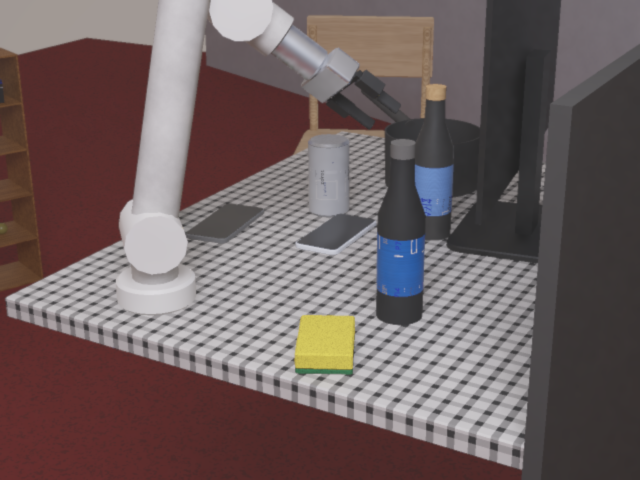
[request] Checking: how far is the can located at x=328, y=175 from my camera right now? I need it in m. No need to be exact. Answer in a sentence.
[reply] From where the picture was taken, the can located at x=328, y=175 is about 1.6 m away.
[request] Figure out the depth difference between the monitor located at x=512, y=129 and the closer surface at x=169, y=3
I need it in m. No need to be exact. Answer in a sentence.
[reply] The range offset of the monitor located at x=512, y=129 beyond the surface at x=169, y=3 is 0.2 m.
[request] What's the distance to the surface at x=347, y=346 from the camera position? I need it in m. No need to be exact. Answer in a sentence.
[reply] The picture puts the surface at x=347, y=346 at a depth of 1.2 m.
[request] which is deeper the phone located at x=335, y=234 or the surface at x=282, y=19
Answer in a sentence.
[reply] Depth comparison of the phone located at x=335, y=234 and the surface at x=282, y=19: the farther is the phone located at x=335, y=234.
